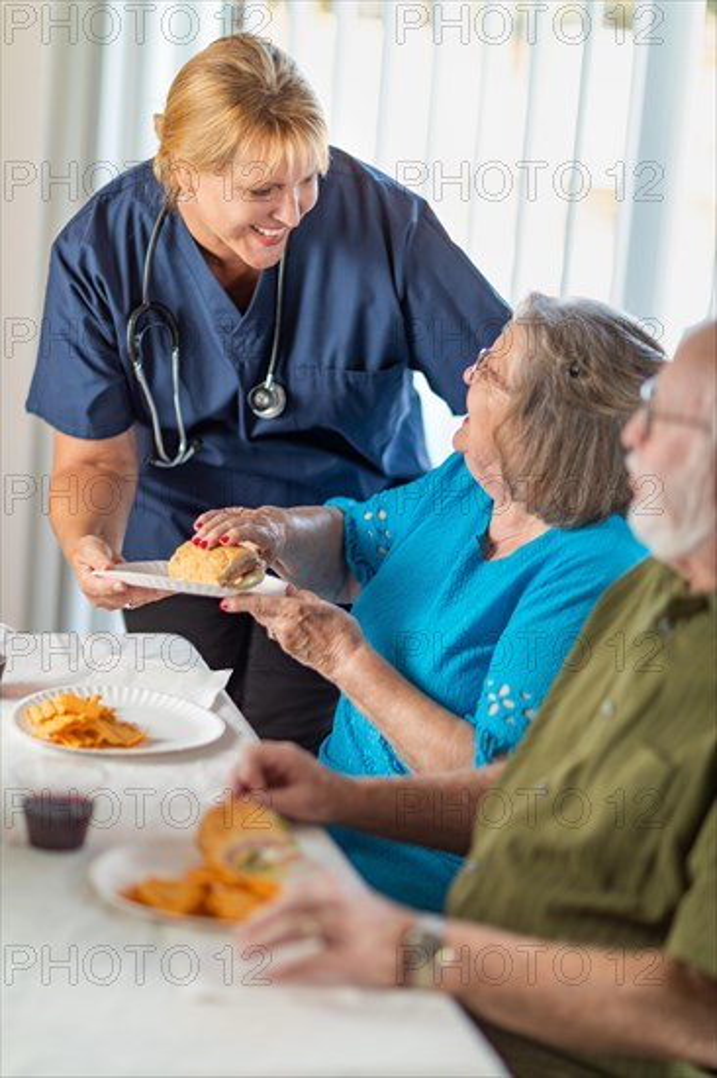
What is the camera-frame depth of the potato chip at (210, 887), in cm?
117.1
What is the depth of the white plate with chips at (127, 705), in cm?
179.3
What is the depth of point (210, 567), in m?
2.172
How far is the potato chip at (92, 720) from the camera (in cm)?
169.9
